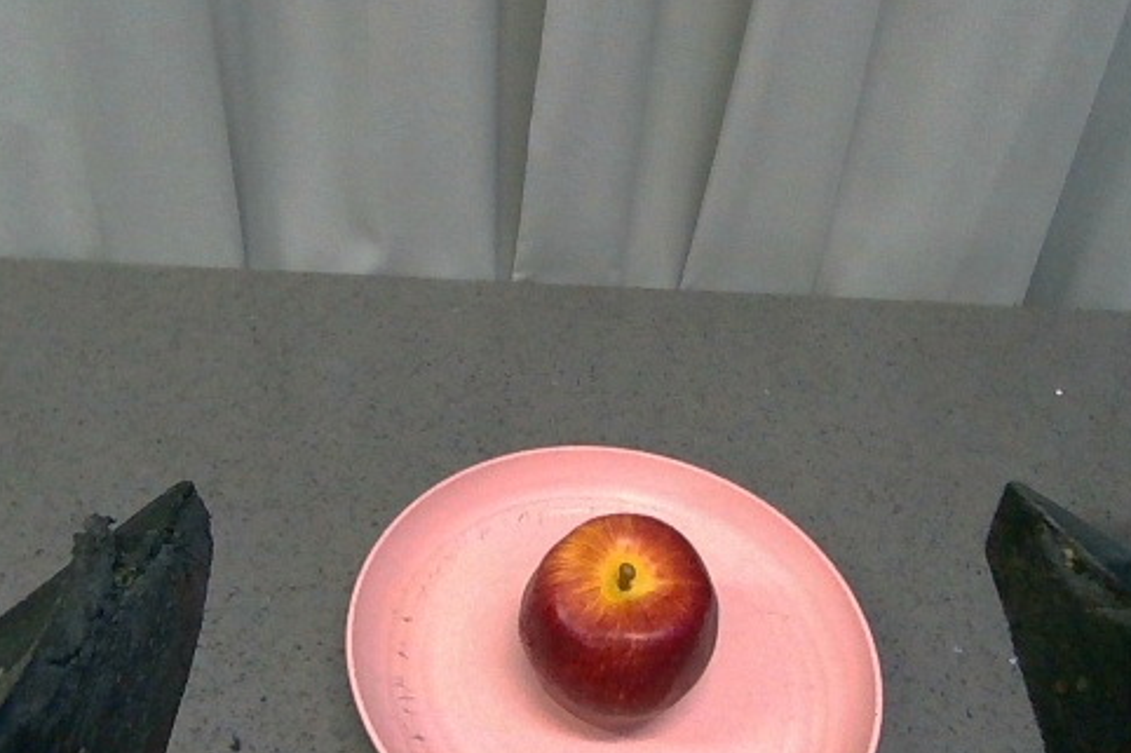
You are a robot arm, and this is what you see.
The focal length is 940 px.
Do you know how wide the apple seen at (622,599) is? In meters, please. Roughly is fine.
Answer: I'd say 0.08 m.
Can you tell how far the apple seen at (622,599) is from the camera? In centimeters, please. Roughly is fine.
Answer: Roughly 36 cm.
